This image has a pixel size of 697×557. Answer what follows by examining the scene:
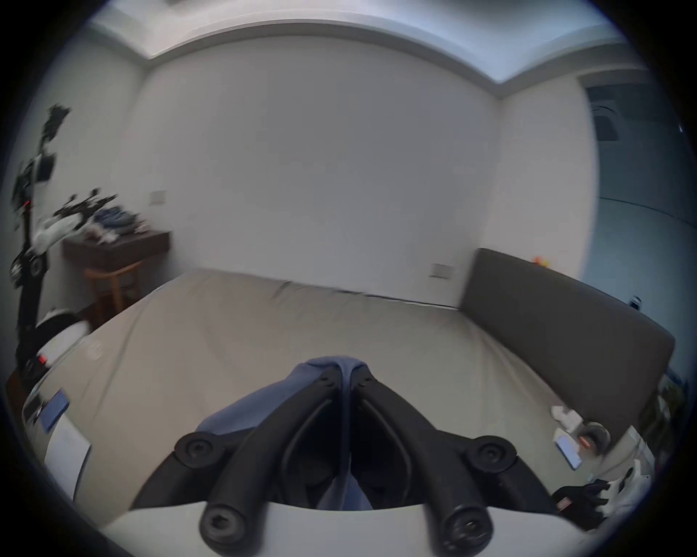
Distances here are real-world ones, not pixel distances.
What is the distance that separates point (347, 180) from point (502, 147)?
4.194ft

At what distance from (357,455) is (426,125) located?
5.197ft

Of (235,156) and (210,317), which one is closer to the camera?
(210,317)

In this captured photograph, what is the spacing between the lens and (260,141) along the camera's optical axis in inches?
39.97

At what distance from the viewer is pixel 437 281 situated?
142.7 cm

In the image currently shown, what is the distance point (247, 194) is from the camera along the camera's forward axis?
1.113 meters

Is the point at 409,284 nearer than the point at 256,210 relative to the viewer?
No

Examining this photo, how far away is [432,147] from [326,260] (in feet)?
3.444

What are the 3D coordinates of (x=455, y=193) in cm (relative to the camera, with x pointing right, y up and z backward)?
(74.0, 60.3, -123.5)

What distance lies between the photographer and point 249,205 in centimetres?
113.9

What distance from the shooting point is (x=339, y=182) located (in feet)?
3.795

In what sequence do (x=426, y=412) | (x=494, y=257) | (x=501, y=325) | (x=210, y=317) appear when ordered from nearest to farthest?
(x=426, y=412)
(x=210, y=317)
(x=501, y=325)
(x=494, y=257)

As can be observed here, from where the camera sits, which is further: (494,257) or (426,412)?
(494,257)

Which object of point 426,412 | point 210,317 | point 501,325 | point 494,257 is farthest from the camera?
point 494,257

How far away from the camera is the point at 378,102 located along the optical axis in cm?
100.1

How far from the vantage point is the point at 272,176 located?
1.100 metres

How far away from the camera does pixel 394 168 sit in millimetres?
1156

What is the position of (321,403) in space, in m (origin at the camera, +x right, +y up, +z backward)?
(-0.011, -0.052, -0.075)

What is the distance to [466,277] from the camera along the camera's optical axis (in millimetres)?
1431

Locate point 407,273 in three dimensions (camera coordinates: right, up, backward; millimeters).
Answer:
(408, 39, -1387)

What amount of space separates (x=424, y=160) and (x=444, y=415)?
138.1 centimetres

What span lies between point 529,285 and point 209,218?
1.969 metres

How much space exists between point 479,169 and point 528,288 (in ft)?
3.043
